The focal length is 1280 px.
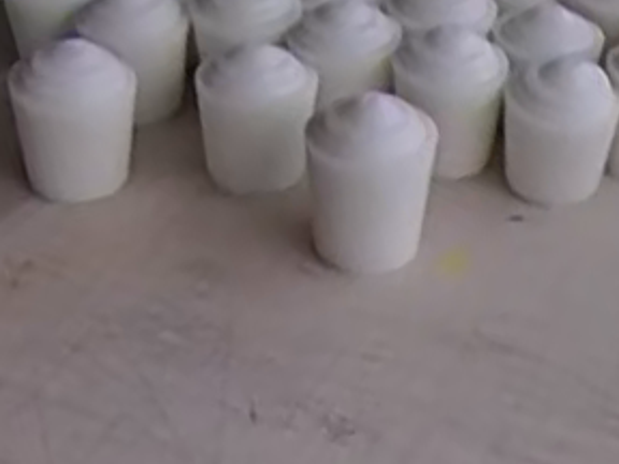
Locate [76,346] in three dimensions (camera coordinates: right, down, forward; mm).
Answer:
(-96, 47, 546)

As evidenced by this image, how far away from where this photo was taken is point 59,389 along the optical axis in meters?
0.523

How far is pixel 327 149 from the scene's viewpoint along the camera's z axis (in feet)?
1.795

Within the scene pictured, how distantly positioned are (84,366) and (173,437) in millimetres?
56

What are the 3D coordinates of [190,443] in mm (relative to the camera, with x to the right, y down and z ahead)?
(-45, 81, 501)

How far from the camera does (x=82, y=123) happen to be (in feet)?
2.015

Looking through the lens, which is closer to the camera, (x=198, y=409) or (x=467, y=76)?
(x=198, y=409)

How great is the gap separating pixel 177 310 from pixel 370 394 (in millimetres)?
98

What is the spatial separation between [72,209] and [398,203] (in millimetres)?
161

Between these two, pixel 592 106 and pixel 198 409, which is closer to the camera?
pixel 198 409

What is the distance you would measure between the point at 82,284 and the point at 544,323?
0.673ft

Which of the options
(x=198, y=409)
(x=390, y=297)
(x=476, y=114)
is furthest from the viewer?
(x=476, y=114)

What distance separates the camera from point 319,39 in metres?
0.639

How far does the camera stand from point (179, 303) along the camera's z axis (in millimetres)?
567

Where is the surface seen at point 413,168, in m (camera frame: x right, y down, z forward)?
(0.046, -0.028, 0.564)

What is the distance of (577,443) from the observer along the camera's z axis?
499 millimetres

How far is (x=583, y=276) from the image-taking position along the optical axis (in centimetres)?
58.3

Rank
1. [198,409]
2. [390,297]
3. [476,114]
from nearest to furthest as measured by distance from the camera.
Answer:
[198,409], [390,297], [476,114]

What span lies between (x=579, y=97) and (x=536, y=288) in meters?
0.100

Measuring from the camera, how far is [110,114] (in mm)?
618

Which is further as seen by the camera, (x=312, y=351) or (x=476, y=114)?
(x=476, y=114)

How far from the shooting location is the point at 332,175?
0.555 metres

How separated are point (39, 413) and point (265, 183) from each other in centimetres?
17.0
